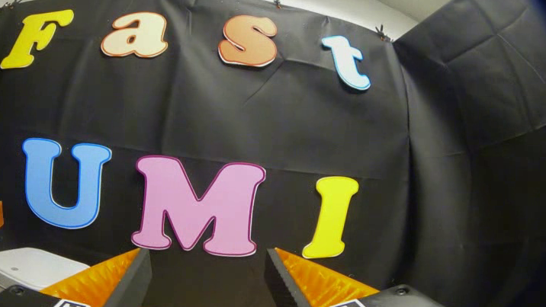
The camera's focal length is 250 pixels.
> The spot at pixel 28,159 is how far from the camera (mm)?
Around 456 mm
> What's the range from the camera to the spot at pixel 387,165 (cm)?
Around 84.7 cm
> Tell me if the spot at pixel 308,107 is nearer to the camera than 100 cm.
Yes
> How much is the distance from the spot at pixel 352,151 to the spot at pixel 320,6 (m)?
Around 1.024 m
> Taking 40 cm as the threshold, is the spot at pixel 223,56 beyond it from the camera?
Yes
